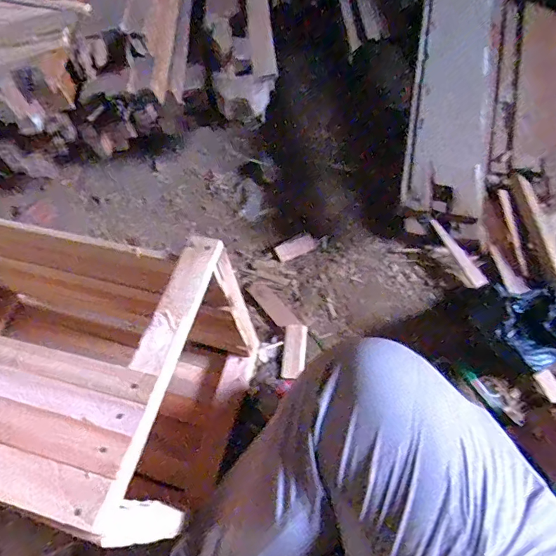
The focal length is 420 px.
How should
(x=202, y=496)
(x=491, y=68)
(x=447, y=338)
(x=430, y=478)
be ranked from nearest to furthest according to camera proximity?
1. (x=430, y=478)
2. (x=202, y=496)
3. (x=447, y=338)
4. (x=491, y=68)

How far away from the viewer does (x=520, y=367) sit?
673mm

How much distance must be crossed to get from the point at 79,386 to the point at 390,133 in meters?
0.702

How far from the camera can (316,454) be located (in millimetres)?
448

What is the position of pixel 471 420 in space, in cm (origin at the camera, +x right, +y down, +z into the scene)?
(21.6, 15.9, 47.0)

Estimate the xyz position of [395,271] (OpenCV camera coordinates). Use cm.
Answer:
(23.0, -1.3, 82.9)

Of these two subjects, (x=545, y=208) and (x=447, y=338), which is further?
(x=545, y=208)

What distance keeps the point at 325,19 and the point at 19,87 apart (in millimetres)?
670

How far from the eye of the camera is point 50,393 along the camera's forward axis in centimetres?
38.6

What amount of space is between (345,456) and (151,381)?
0.698 feet

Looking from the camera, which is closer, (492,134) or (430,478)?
(430,478)

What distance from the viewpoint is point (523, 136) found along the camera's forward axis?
0.928 meters

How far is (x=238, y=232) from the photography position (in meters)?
0.899

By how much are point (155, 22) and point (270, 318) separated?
0.550 metres

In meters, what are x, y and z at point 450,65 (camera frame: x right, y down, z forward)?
(0.334, -0.412, 0.818)

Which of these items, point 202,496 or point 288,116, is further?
point 288,116

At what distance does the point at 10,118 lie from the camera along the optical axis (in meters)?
0.622

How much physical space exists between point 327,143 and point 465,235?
1.143 feet

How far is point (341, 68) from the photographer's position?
3.038ft

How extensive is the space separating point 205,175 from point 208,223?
0.433 feet

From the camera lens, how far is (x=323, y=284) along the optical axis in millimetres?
826

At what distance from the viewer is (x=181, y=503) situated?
622mm

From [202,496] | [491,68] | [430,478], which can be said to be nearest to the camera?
[430,478]
